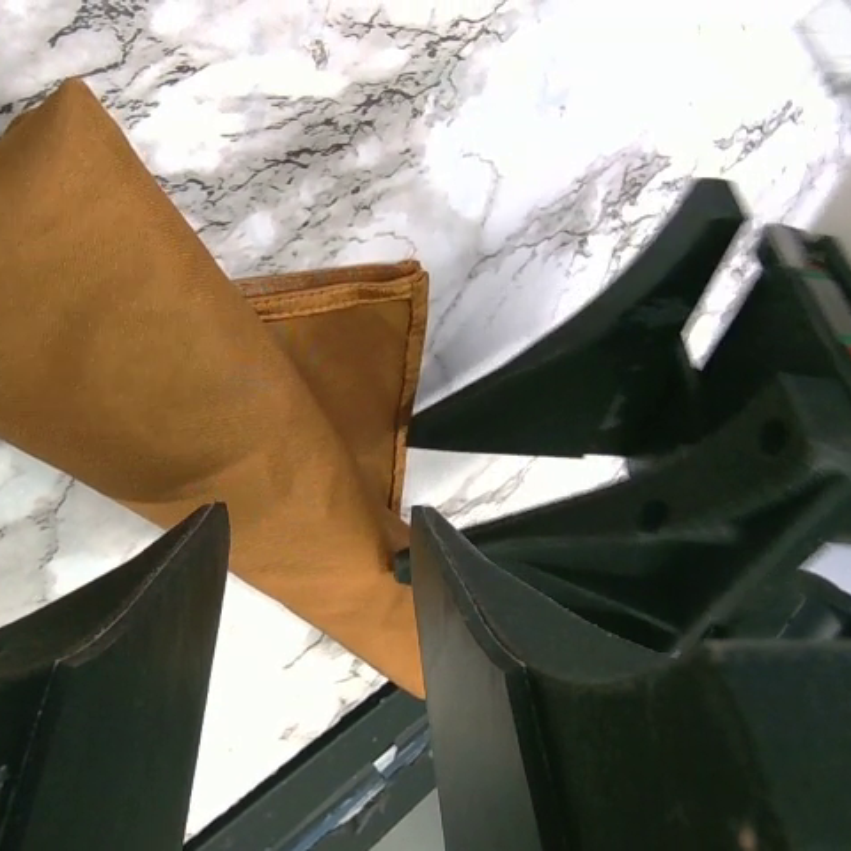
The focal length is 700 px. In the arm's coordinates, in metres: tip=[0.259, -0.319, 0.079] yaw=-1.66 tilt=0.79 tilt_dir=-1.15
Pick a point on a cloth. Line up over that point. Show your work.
Cloth: at (52, 302)
Spot straight below the gripper: (241, 467)
Error right in the picture ≈ -0.034 m
Error up in the picture ≈ 0.048 m
Picture right, in the arm's axes = (cos(yaw), sin(yaw)) = (cos(-1.66), sin(-1.66)) = (-0.089, -0.996)
Picture up, in the arm's axes = (-sin(yaw), cos(yaw)) = (0.996, -0.089)
Move = error right × picture right + error up × picture up = -0.034 × (-0.089, -0.996) + 0.048 × (0.996, -0.089) = (0.051, 0.030) m
New position = tip + move = (0.259, -0.319) + (0.051, 0.030) = (0.310, -0.289) m
Length of the move = √(0.051² + 0.030²) = 0.059 m
Already lined up (within 0.02 m)? 0.059 ≥ 0.02, so no
